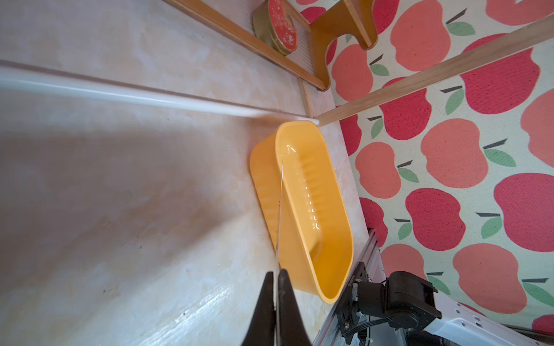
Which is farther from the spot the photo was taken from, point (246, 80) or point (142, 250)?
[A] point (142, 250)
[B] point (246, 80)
[B]
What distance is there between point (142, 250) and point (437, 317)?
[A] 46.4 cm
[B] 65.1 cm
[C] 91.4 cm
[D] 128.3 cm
[A]
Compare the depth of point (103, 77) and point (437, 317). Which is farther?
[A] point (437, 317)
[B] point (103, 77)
[A]
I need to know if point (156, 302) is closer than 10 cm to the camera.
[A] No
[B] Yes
[A]
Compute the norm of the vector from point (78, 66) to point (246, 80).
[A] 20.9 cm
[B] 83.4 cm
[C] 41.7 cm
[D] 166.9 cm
[A]
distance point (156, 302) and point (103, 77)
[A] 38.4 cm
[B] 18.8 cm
[B]
